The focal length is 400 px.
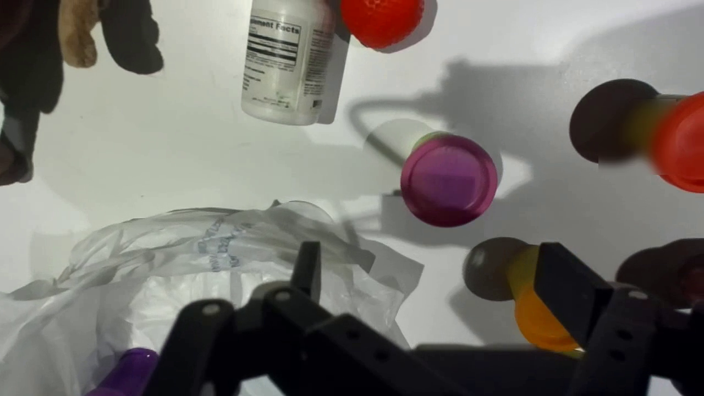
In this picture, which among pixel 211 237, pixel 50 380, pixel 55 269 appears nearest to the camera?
pixel 211 237

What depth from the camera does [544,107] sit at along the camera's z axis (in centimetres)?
24.9

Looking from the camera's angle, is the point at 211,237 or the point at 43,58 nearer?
the point at 211,237

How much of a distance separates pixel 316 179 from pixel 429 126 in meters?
0.09

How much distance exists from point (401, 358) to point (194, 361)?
45 millimetres

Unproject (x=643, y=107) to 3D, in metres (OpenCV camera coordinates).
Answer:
(0.167, -0.054, 0.234)

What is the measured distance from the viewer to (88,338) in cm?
31.3

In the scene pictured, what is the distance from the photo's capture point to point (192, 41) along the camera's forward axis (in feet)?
0.85

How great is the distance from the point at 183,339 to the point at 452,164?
15.6 cm

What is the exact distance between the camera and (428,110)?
257mm

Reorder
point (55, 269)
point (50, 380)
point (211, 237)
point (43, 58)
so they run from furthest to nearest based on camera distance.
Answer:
point (55, 269)
point (50, 380)
point (43, 58)
point (211, 237)

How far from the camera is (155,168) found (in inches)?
11.45

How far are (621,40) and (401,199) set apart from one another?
159mm

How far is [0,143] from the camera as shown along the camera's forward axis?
28.7cm

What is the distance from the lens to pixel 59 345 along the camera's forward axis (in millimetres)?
297

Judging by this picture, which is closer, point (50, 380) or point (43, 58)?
point (43, 58)

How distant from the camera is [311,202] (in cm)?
28.8

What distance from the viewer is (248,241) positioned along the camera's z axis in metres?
0.23

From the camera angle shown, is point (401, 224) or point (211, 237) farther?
point (401, 224)

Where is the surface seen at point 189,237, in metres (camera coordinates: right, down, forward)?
(-0.096, 0.022, 0.235)

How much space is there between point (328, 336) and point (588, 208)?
24.2 centimetres

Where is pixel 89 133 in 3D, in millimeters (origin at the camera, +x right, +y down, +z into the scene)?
(-188, -48, 287)

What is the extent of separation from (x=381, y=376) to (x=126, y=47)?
10.85 inches
